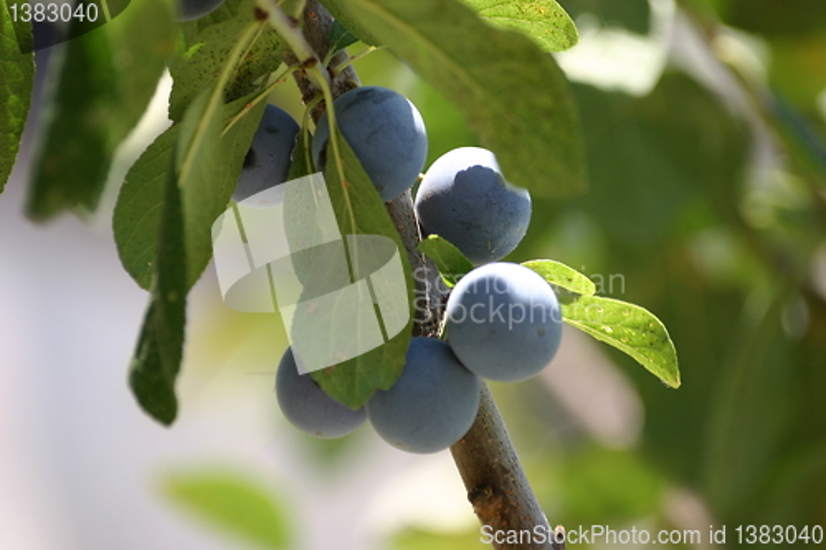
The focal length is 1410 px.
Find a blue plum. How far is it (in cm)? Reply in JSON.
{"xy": [504, 322], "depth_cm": 27.9}
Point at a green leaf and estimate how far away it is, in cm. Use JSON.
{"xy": [362, 222], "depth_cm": 28.0}
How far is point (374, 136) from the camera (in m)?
0.282
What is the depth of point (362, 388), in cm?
28.1
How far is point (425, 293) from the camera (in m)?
0.300
